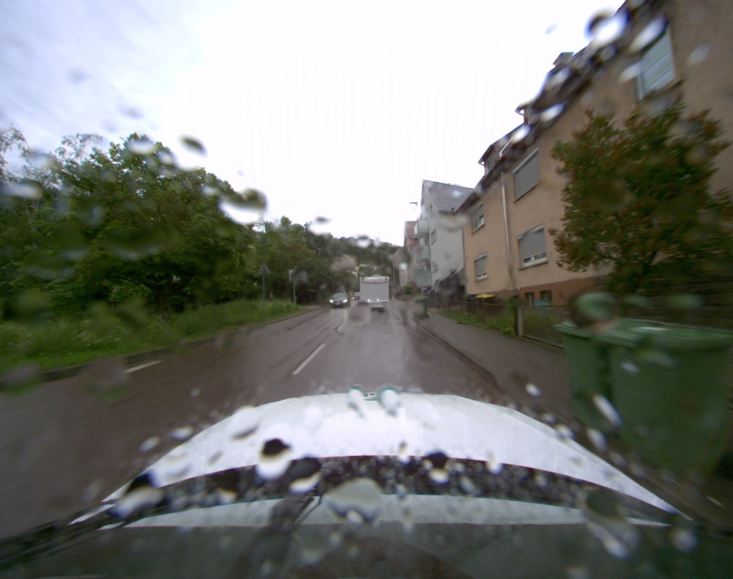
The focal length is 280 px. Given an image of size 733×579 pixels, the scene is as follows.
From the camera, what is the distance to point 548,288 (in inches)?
371

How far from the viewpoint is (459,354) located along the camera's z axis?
6411 mm

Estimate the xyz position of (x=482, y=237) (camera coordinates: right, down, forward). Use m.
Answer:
(6.36, -2.82, 14.91)

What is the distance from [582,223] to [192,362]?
8.36 meters

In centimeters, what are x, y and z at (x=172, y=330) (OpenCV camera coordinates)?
(-613, 129, 883)

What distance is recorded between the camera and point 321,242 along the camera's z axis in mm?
62996

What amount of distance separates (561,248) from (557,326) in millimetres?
3160

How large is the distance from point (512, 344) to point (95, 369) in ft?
30.5

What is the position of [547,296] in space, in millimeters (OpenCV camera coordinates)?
(6557, 255, 9853)

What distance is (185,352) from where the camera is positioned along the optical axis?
24.1 feet

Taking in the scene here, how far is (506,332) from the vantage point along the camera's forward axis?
25.8 ft

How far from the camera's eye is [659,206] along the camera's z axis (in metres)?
3.64

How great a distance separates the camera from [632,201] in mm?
4102

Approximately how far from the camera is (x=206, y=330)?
32.2 feet

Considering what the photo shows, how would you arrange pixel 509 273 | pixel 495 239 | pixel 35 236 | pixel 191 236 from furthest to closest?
pixel 35 236, pixel 495 239, pixel 509 273, pixel 191 236

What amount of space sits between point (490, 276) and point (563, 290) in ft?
17.8

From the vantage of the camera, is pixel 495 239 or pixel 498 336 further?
pixel 495 239

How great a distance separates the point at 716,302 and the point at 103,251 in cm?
1438

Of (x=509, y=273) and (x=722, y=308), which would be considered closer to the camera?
(x=722, y=308)

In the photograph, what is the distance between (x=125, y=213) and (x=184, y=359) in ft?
14.7

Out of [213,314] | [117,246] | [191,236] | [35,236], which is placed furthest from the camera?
[35,236]

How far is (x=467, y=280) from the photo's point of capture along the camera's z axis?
17.6 metres

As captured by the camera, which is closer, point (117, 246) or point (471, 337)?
point (471, 337)
